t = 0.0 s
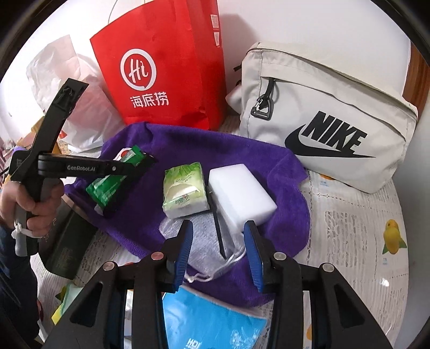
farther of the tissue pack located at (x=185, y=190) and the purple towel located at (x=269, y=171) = The purple towel.
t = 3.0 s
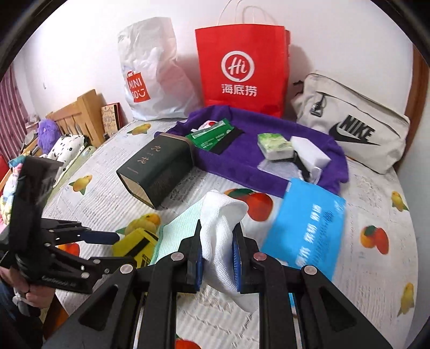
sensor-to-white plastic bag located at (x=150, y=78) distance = 34 cm.
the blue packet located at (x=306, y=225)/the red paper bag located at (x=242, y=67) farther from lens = The red paper bag.
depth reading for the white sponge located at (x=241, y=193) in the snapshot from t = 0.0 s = 19 cm.
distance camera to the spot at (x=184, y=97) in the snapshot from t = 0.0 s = 24 cm.
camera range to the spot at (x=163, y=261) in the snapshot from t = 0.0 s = 7 cm.
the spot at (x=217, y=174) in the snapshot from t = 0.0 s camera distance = 21 cm.
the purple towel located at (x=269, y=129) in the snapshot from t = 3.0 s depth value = 39 cm.
